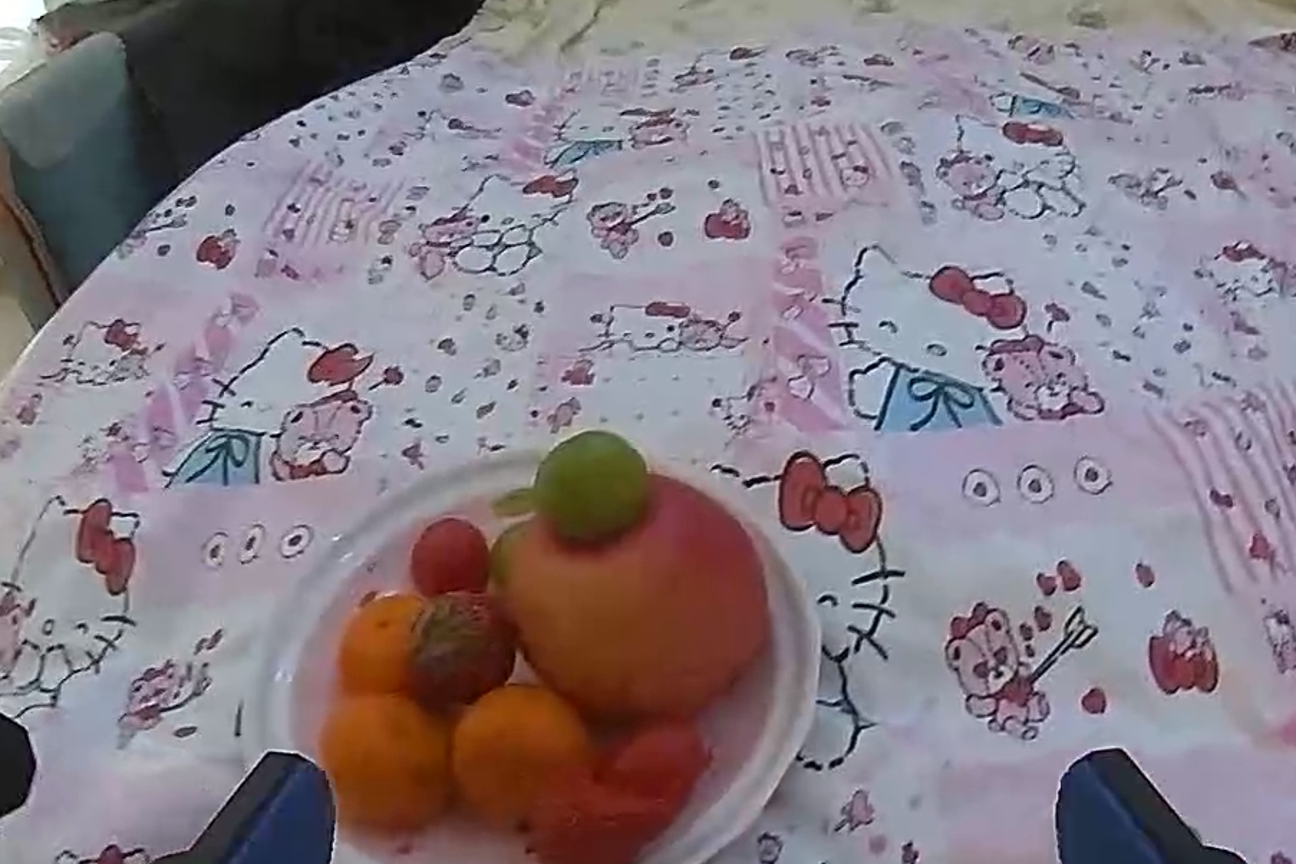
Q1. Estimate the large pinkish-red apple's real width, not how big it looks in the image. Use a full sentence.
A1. To fit around the large pinkish-red apple, the fingers should spread 7.8 centimetres.

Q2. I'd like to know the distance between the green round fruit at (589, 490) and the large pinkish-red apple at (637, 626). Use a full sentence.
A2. Taking depth into account, the green round fruit at (589, 490) and the large pinkish-red apple at (637, 626) are 4.1 centimetres apart.

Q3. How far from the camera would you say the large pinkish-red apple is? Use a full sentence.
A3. From the lens, the large pinkish-red apple is about 25.1 centimetres away.

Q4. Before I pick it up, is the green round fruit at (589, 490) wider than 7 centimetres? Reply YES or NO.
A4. NO

